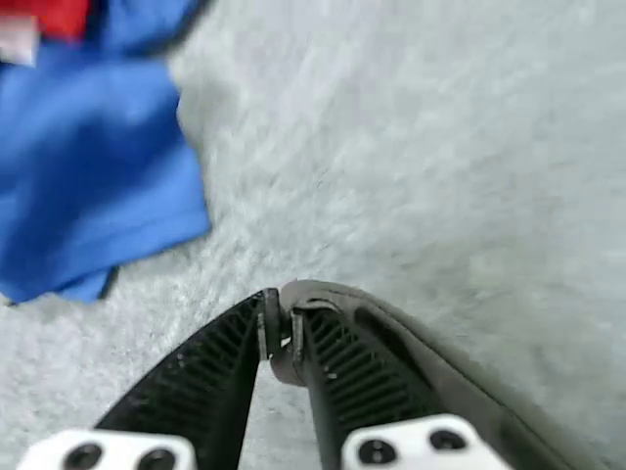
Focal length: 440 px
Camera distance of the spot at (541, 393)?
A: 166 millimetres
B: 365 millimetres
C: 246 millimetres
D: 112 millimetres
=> C
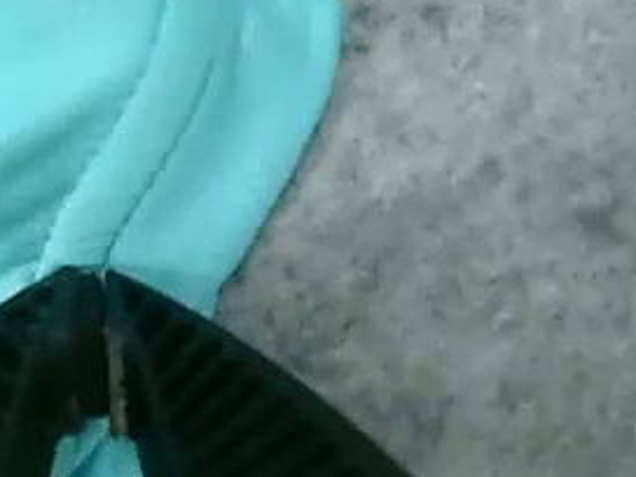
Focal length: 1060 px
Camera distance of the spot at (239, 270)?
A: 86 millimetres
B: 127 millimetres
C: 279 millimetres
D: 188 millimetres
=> B
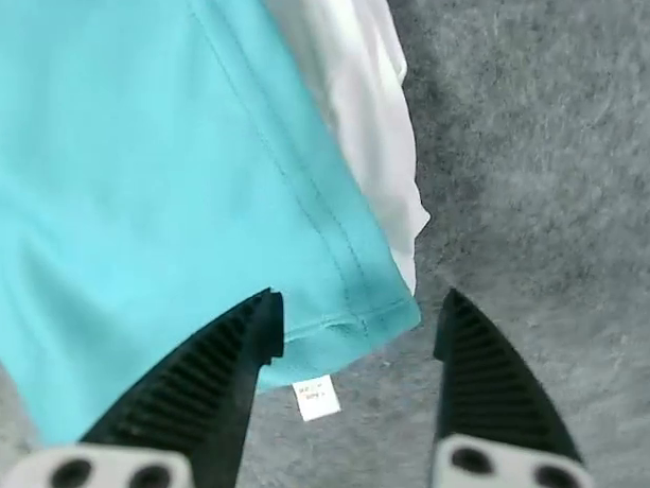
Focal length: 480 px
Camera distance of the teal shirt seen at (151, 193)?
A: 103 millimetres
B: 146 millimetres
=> B
